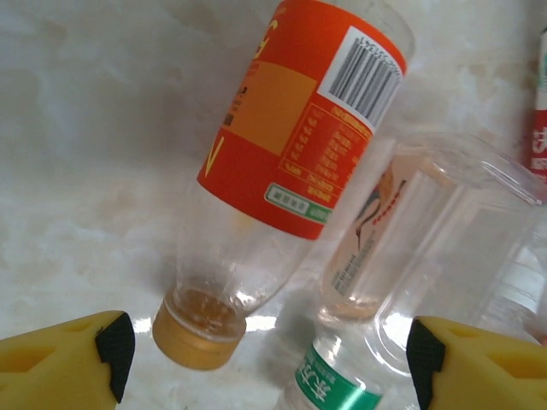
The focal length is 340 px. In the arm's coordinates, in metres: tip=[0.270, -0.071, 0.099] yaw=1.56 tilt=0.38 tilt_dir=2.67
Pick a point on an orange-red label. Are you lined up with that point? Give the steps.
Orange-red label: at (320, 84)
Where the gripper would land: (252, 283)
Gap right in the image ≈ 0.020 m
Gap up in the image ≈ 0.073 m
Image right, in the arm's axes = (cos(yaw), sin(yaw)) = (cos(1.56), sin(1.56)) = (0.011, 1.000)
Image up, in the arm's axes = (-sin(yaw), cos(yaw)) = (-1.000, 0.011)
Move = gap right · image right + gap up · image up = 0.020 · (0.011, 1.000) + 0.073 · (-1.000, 0.011) = (-0.073, 0.021) m
Goal = tip + move = (0.270, -0.071) + (-0.073, 0.021) = (0.197, -0.050) m
Length of the move = √((-0.073)² + 0.021²) = 0.076 m
Lined up (within 0.02 m)? 0.076 ≥ 0.02, so no
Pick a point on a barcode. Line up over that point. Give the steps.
Barcode: at (363, 76)
Where the gripper would land: (252, 283)
Gap right in the image ≈ 0.036 m
Gap up in the image ≈ 0.076 m
Image right, in the arm's axes = (cos(yaw), sin(yaw)) = (cos(1.56), sin(1.56)) = (0.011, 1.000)
Image up, in the arm's axes = (-sin(yaw), cos(yaw)) = (-1.000, 0.011)
Move = gap right · image right + gap up · image up = 0.036 · (0.011, 1.000) + 0.076 · (-1.000, 0.011) = (-0.076, 0.037) m
Goal = tip + move = (0.270, -0.071) + (-0.076, 0.037) = (0.194, -0.034) m
Length of the move = √((-0.076)² + 0.037²) = 0.085 m
Already lined up (within 0.02 m)? 0.085 ≥ 0.02, so no
